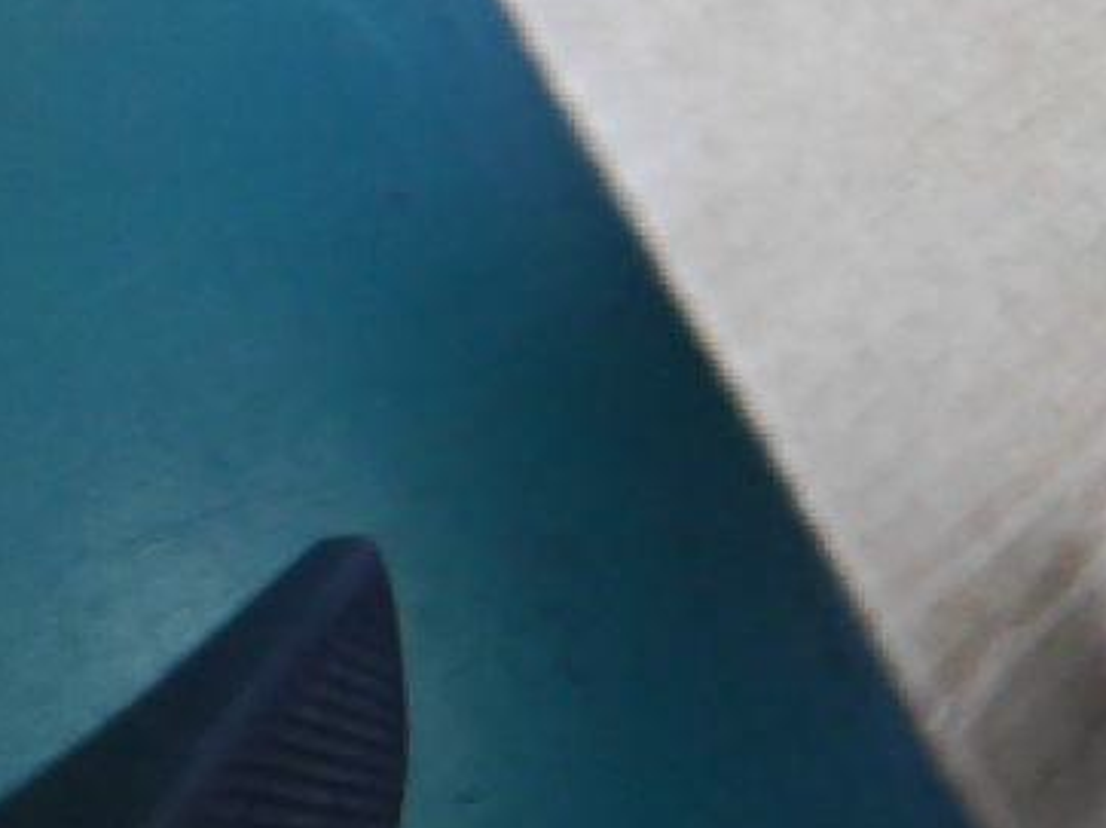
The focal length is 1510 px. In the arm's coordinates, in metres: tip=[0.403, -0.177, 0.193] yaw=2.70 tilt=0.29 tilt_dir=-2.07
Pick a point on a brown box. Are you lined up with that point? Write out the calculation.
Brown box: pixel (1073, 194)
Where the gripper would land: (751, 406)
Gap right in the image ≈ 0.031 m
Gap up in the image ≈ 0.033 m
Image right, in the arm's axes = (cos(yaw), sin(yaw)) = (cos(2.70), sin(2.70)) = (-0.904, 0.427)
Image up, in the arm's axes = (-sin(yaw), cos(yaw)) = (-0.427, -0.904)
Move = gap right · image right + gap up · image up = 0.031 · (-0.904, 0.427) + 0.033 · (-0.427, -0.904) = (-0.042, -0.017) m
Target = tip + move = (0.403, -0.177) + (-0.042, -0.017) = (0.361, -0.194) m
Distance to move = √((-0.042)² + (-0.017)²) = 0.045 m
Lined up (within 0.02 m)? 0.045 ≥ 0.02, so no
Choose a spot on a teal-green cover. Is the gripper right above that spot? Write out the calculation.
Teal-green cover: pixel (99, 132)
Where the gripper would land: (751, 406)
Gap right in the image ≈ -0.089 m
Gap up in the image ≈ 0.042 m
Image right, in the arm's axes = (cos(yaw), sin(yaw)) = (cos(2.70), sin(2.70)) = (-0.904, 0.427)
Image up, in the arm's axes = (-sin(yaw), cos(yaw)) = (-0.427, -0.904)
Move = gap right · image right + gap up · image up = -0.089 · (-0.904, 0.427) + 0.042 · (-0.427, -0.904) = (0.063, -0.076) m
Target = tip + move = (0.403, -0.177) + (0.063, -0.076) = (0.466, -0.253) m
Distance to move = √(0.063² + (-0.076)²) = 0.099 m
Lined up (within 0.02 m)? 0.099 ≥ 0.02, so no
